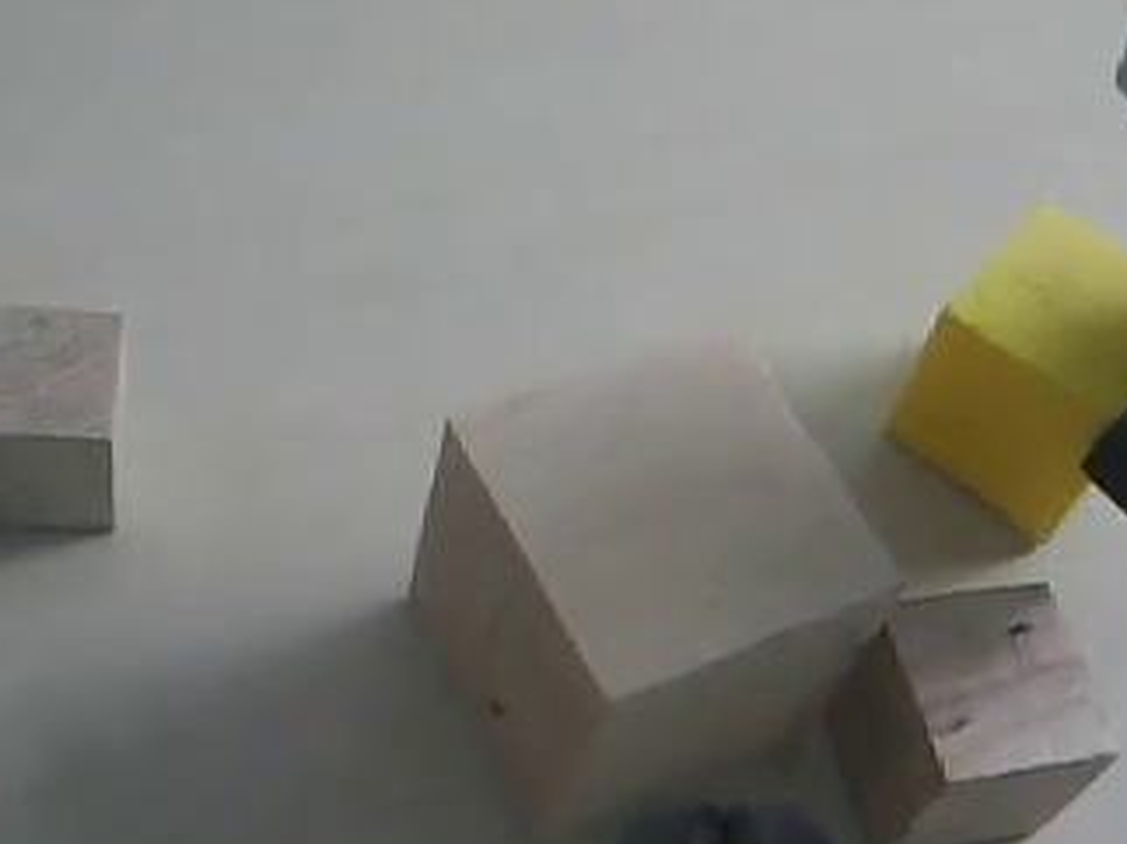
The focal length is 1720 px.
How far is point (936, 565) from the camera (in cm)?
49.9
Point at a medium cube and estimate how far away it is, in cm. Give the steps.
Pixel: (974, 719)
Edges: (837, 762), (1089, 678)
Size in pixels = sqrt((1089 - 837)**2 + (762 - 678)**2) = 266 px
Physical size ~ 6.8 cm
Distance from the camera = focal length * physical size / size in pixels = 1720 * 6.8 / 266 = 44.0 cm
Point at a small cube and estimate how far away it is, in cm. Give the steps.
Pixel: (36, 414)
Edges: (21, 531), (32, 307)
Size in pixels = sqrt((32 - 21)**2 + (531 - 307)**2) = 224 px
Physical size ~ 5.5 cm
Distance from the camera = focal length * physical size / size in pixels = 1720 * 5.5 / 224 = 42.2 cm
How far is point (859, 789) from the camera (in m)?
0.443
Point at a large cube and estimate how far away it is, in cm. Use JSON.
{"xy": [649, 572], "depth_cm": 37.5}
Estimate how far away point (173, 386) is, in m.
0.465
